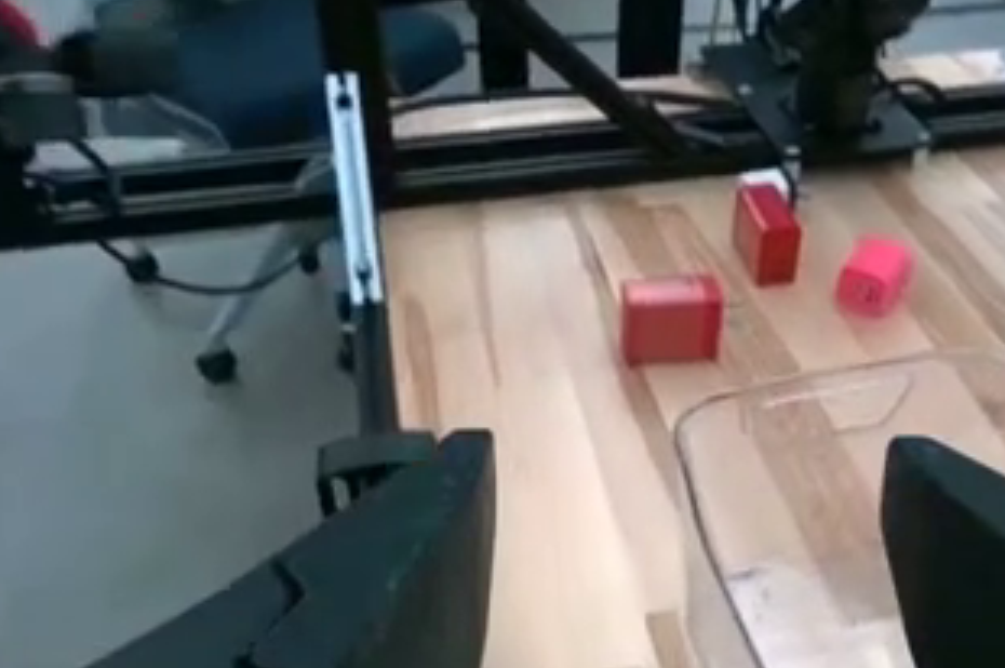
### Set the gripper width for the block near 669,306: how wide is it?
56 millimetres

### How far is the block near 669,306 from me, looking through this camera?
605 millimetres

